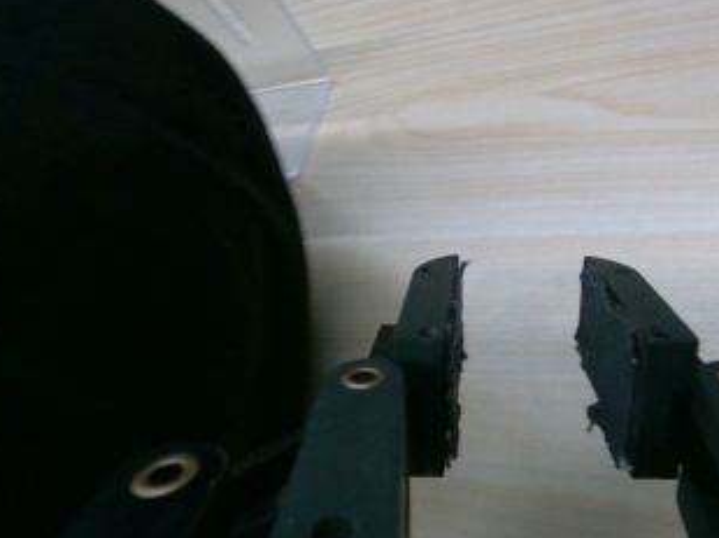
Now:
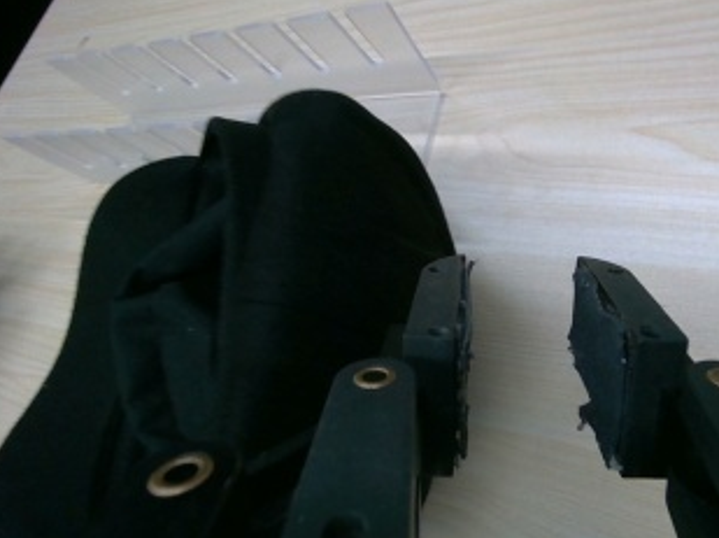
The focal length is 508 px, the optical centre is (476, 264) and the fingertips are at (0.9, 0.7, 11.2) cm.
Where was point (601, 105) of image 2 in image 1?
[507, 73]
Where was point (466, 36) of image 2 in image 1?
[361, 25]
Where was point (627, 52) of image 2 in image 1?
[533, 20]
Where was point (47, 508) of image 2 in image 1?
out of view
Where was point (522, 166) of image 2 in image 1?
[418, 144]
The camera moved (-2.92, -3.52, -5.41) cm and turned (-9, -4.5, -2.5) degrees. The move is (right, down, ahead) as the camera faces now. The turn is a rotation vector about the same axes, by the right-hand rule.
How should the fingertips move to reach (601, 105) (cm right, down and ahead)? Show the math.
Same point in image 1: (507, 73)
Lens distortion: small
Without the rotation = (507, 73) rotated by (9, 4.5, 2.5) degrees = (562, -24)
Parallax in y = -24 - 105 = -129 px
Pixels from centre = -24 - 264 = -288 px
Depth = (focal length * move down - pixels from centre * move ahead) / parallax = (508 * (-3.52) - (-288) * (-5.41)) / (-129) = (-1788.16 - 1558.08) / (-129) = -3346.24 / (-129) = 25.9 cm
Right of the camera = (x - centre x) * depth / focal length = (601 - 476) * 25.9 / 508 = 6.4 cm
Down from the camera = (y - centre y) * depth / focal length = (105 - 264) * 25.9 / 508 = -8.1 cm
From the fingertips = (right, down, depth) - fingertips = (6.4, -8.1, 25.9) - (0.9, 0.7, 11.2) = (5.5, -8.8, 14.7) cm
Would closing now pinch that exact spot? no
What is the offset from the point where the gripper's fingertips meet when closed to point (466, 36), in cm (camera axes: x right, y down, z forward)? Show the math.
Same point in image 1: (361, 25)
Lens distortion: small
Without the rotation = (361, 25) rotated by (9, 4.5, 2.5) degrees = (407, -81)
Parallax in y = -81 - 36 = -117 px
Pixels from centre = -81 - 264 = -345 px
Depth = (focal length * move down - pixels from centre * move ahead) / parallax = (508 * (-3.52) - (-345) * (-5.41)) / (-117) = (-1788.16 - 1866.45) / (-117) = -3654.61 / (-117) = 31.2 cm
Right of the camera: about -0.6 cm
Down from the camera: about -14.2 cm
From the fingertips = (right, down, depth) - fingertips = (-0.6, -14.2, 31.2) - (0.9, 0.7, 11.2) = (-1.5, -14.9, 20.0) cm
Would closing now pinch that exact spot? no
